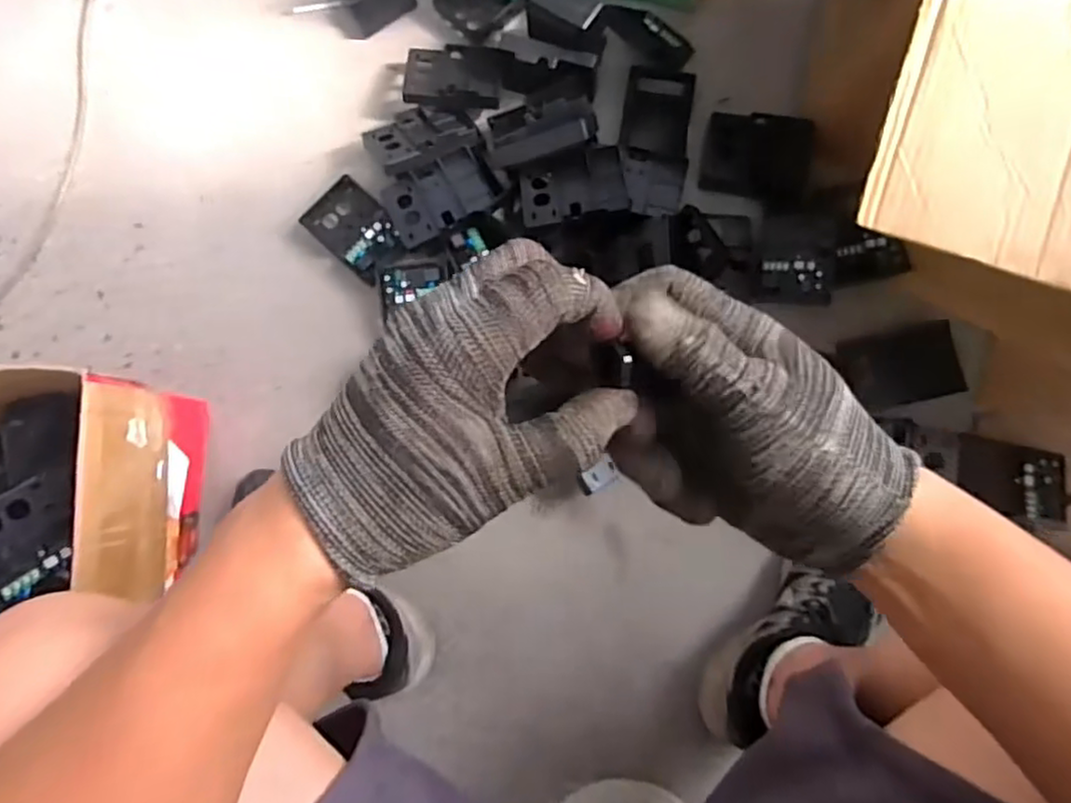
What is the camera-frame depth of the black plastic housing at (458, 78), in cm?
87.8
